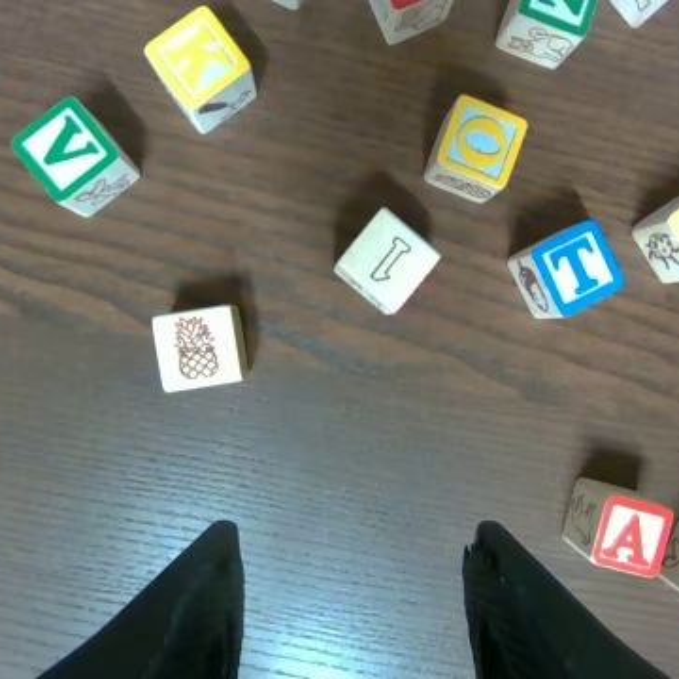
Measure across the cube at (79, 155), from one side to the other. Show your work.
Real span ~ 3.0 cm
Edges: (44, 185), (106, 133)
Apparent span = sqrt((106 - 44)**2 + (185 - 133)**2) = 81 px
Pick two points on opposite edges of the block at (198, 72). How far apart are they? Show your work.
Real span ~ 3.2 cm
Edges: (169, 94), (237, 45)
Apparent span = sqrt((237 - 169)**2 + (94 - 45)**2) = 84 px
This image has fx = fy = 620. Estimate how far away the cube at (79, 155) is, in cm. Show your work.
Distance from the camera = focal length * real span / apparent span = 620 * 3.0 / 81 = 23.0 cm
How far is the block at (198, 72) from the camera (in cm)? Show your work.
Distance from the camera = focal length * real span / apparent span = 620 * 3.2 / 84 = 23.6 cm
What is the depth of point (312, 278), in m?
0.267
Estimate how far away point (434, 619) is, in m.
0.273
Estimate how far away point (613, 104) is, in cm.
27.5
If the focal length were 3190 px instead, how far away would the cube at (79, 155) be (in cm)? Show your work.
Distance from the camera = focal length * real span / apparent span = 3190 * 3.0 / 81 = 118.1 cm
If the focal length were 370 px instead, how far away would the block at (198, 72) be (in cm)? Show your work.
Distance from the camera = focal length * real span / apparent span = 370 * 3.2 / 84 = 14.1 cm
